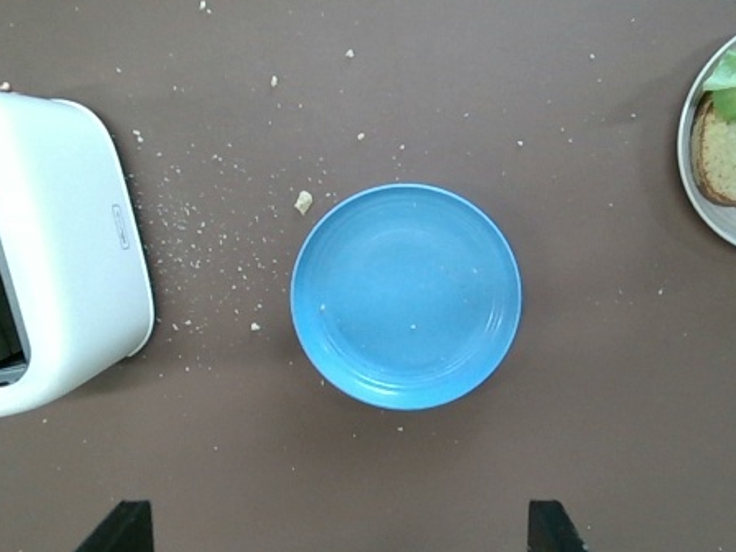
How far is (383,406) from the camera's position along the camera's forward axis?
56.4 centimetres

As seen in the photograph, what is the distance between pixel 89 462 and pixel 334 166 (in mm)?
368

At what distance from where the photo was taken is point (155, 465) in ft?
2.01

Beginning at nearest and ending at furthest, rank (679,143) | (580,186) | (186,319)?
1. (679,143)
2. (580,186)
3. (186,319)

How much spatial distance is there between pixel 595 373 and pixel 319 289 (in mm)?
260

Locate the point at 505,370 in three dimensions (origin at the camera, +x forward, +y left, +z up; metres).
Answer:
(0.576, -0.125, -0.086)

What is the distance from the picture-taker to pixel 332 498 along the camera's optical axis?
1.990 feet

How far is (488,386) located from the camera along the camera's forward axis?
0.58m

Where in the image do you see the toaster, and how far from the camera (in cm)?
[68, 234], 44.9 cm

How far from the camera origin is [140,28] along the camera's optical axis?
0.55 metres

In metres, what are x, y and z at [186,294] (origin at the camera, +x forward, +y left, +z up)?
(0.582, 0.164, -0.017)

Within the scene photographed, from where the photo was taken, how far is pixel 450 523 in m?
0.60

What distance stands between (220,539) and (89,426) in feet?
0.55

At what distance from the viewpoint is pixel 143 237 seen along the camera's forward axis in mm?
575

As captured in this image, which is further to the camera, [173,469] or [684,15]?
[173,469]

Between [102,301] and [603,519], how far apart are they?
19.07 inches

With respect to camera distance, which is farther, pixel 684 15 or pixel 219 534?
pixel 219 534

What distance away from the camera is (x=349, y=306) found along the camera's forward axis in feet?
1.87
